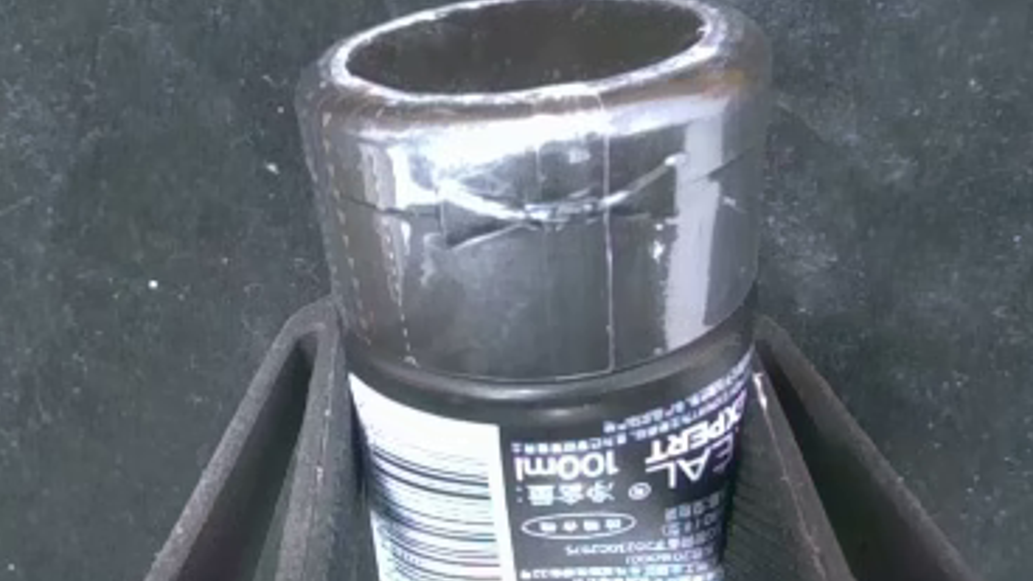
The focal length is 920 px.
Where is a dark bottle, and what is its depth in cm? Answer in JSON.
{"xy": [531, 122], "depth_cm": 7.7}
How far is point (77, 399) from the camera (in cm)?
13.1
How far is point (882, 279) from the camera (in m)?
0.124
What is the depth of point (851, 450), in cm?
9.0
